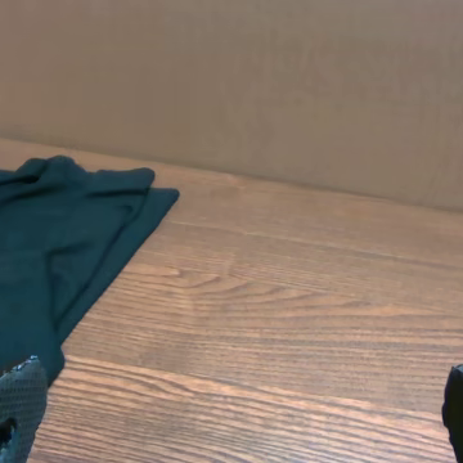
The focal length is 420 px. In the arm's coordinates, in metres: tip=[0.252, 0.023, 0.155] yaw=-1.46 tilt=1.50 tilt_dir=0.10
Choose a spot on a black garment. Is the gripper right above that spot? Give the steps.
Black garment: at (13, 243)
Going straight down, the gripper lands: below the image
Gap right in the image ≈ -0.198 m
Gap up in the image ≈ 0.266 m
Image right, in the arm's axes = (cos(yaw), sin(yaw)) = (cos(-1.46), sin(-1.46)) = (0.111, -0.994)
Image up, in the arm's axes = (-sin(yaw), cos(yaw)) = (0.994, 0.111)
Move = gap right · image right + gap up · image up = -0.198 · (0.111, -0.994) + 0.266 · (0.994, 0.111) = (0.242, 0.226) m
New position = tip + move = (0.252, 0.023) + (0.242, 0.226) = (0.494, 0.249) m
Length of the move = √(0.242² + 0.226²) = 0.331 m
Lined up (within 0.02 m)? 0.331 ≥ 0.02, so no
